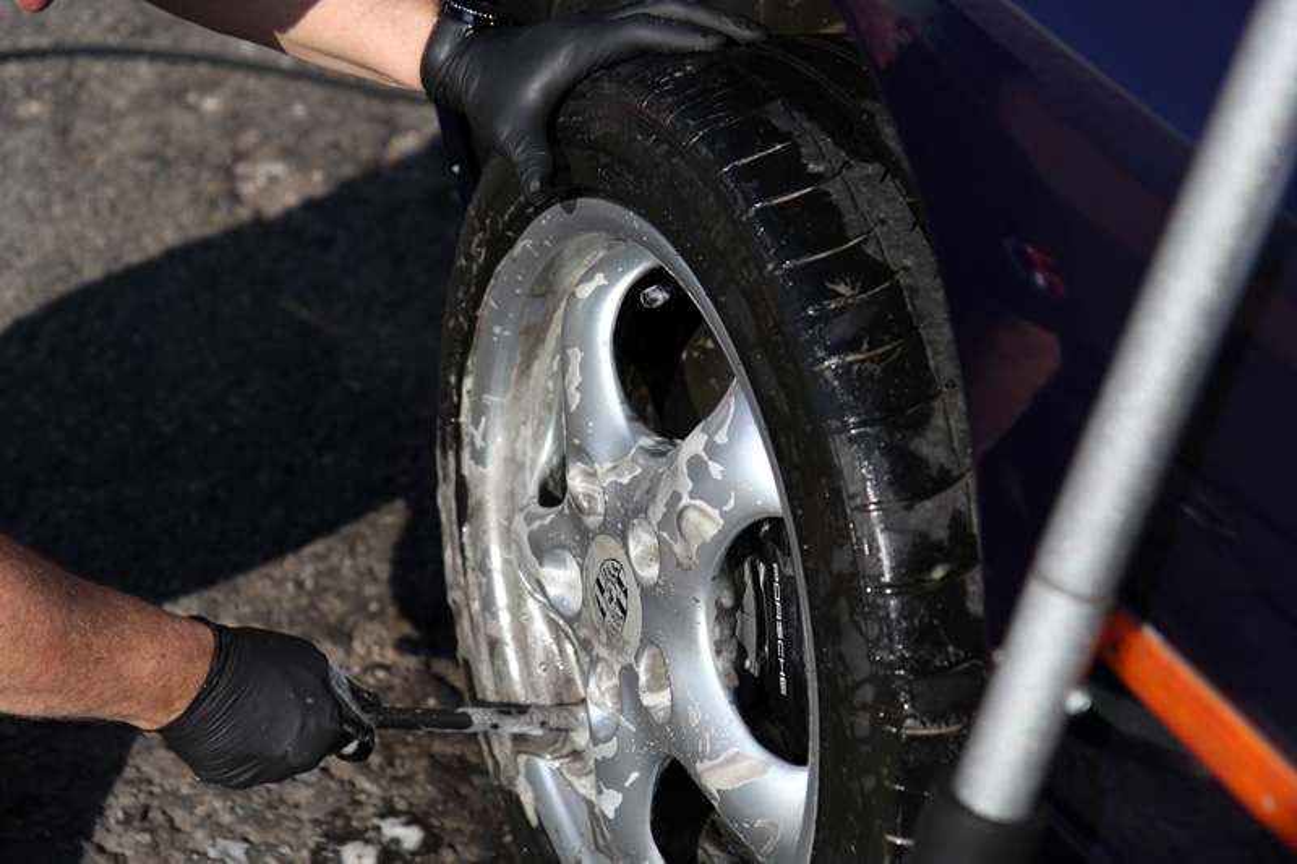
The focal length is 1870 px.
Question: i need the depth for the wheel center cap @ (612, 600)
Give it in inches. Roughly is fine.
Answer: about 42 inches

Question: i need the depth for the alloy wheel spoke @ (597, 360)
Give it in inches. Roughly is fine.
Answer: about 44 inches

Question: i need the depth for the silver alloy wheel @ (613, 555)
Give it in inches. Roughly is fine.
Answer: about 42 inches

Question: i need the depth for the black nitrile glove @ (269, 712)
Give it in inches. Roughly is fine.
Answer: about 44 inches

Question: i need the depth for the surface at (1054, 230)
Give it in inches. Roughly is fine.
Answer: about 31 inches

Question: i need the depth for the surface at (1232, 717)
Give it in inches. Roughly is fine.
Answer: about 30 inches

